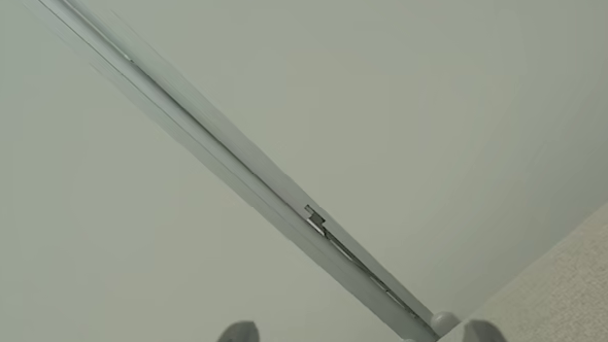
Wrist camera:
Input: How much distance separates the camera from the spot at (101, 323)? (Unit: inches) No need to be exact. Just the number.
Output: 32
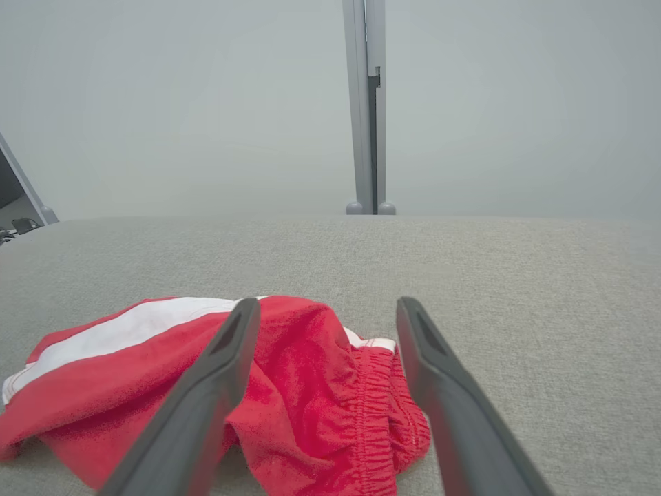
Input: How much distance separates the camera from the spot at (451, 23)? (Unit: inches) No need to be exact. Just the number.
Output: 23
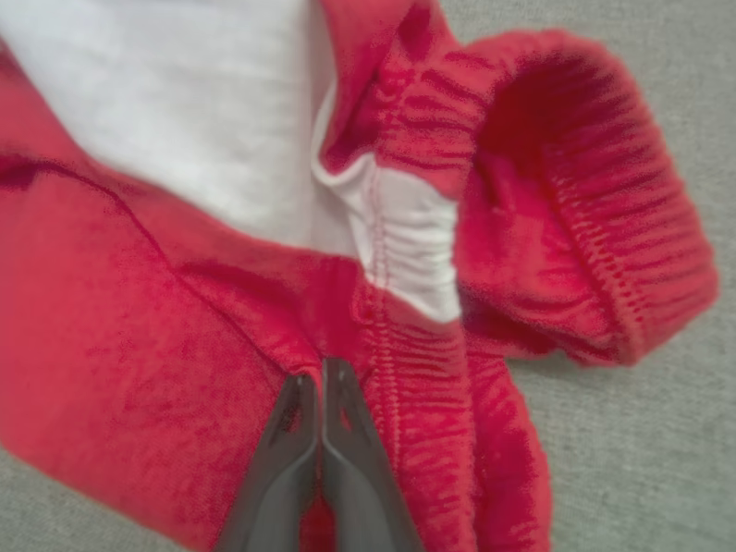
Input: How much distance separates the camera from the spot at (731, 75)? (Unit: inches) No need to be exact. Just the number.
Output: 6
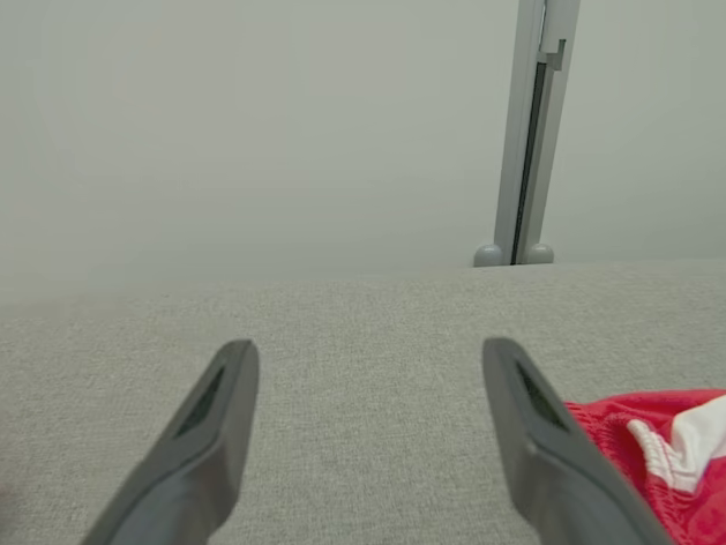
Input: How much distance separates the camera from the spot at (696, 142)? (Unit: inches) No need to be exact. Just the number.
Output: 29
